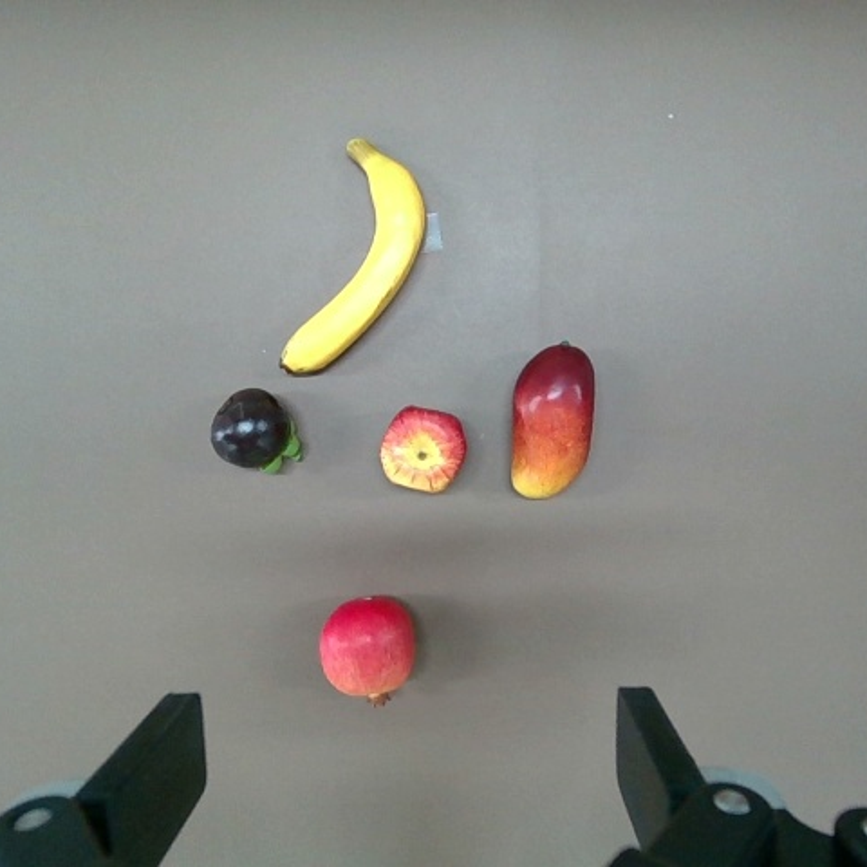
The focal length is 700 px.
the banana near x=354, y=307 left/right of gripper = Left.
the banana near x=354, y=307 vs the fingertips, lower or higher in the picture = Higher.
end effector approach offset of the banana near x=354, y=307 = 39.7 cm.
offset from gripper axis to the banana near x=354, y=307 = 7.2 cm to the left; 13.2 cm up.
